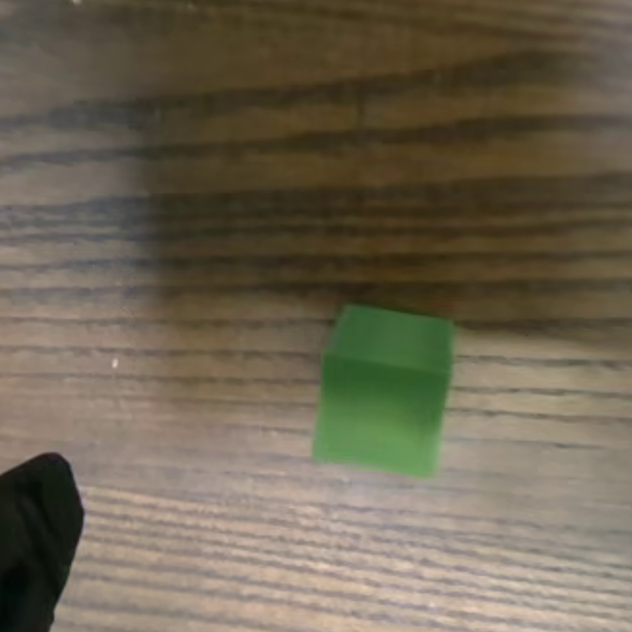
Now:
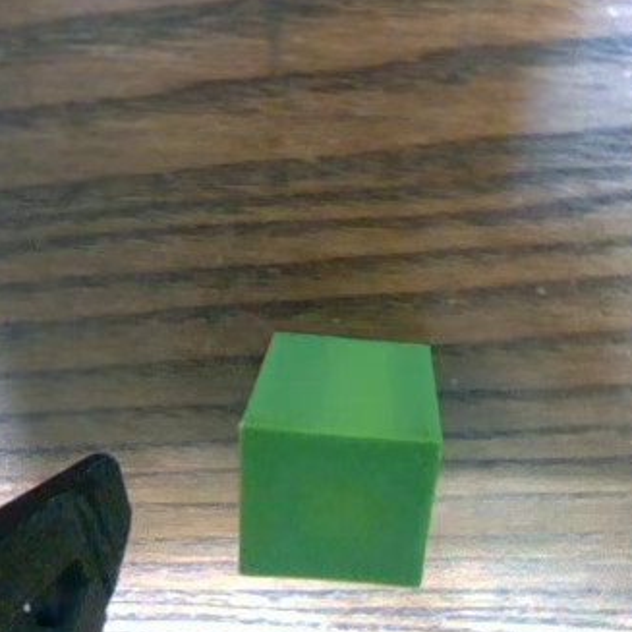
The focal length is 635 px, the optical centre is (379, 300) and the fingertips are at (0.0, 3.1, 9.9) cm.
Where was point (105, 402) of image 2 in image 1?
[225, 346]
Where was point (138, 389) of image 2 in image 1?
[248, 338]
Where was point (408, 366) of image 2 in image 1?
[433, 328]
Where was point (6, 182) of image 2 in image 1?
[182, 191]
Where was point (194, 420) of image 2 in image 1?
[283, 363]
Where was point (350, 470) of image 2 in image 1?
[390, 387]
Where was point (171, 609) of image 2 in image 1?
[250, 514]
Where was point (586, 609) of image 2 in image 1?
[568, 544]
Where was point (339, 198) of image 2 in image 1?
[397, 213]
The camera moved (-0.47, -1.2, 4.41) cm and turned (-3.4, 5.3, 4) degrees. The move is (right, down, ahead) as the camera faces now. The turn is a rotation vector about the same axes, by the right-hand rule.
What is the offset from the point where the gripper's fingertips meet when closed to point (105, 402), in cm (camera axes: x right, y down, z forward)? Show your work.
In image 1: (225, 346)
Lens distortion: small
Corrected for the turn = (225, 346) rotated by (3.4, -5.3, -4) degrees = (164, 322)
Parallax in y = 322 - 402 = -80 px
Pixels from centre = 322 - 300 = 22 px
Depth = (focal length · move down - pixels from centre · move ahead) / parallax = (635 · (-1.2) - 22 · 4.41) / (-80) = (-762 - 97.02) / (-80) = -859.02 / (-80) = 10.7 cm
Right of the camera = (x - centre x) · depth / focal length = (105 - 379) · 10.7 / 635 = -4.6 cm
Down from the camera = (y - centre y) · depth / focal length = (402 - 300) · 10.7 / 635 = 1.7 cm
From the fingertips = (right, down, depth) - fingertips = (-4.6, 1.7, 10.7) - (0.0, 3.1, 9.9) = (-4.6, -1.4, 0.8) cm
Would closing now pinch that exact spot? maybe
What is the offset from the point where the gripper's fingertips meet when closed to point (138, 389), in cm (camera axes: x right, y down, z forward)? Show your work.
In image 1: (248, 338)
Lens distortion: small
Corrected for the turn = (248, 338) rotated by (3.4, -5.3, -4) degrees = (188, 312)
Parallax in y = 312 - 389 = -77 px
Pixels from centre = 312 - 300 = 12 px
Depth = (focal length · move down - pixels from centre · move ahead) / parallax = (635 · (-1.2) - 12 · 4.41) / (-77) = (-762 - 52.92) / (-77) = -814.92 / (-77) = 10.6 cm
Right of the camera = (x - centre x) · depth / focal length = (138 - 379) · 10.6 / 635 = -4.0 cm
Down from the camera = (y - centre y) · depth / focal length = (389 - 300) · 10.6 / 635 = 1.5 cm
From the fingertips = (right, down, depth) - fingertips = (-4.0, 1.5, 10.6) - (0.0, 3.1, 9.9) = (-4.0, -1.6, 0.7) cm
Would closing now pinch that exact spot? maybe
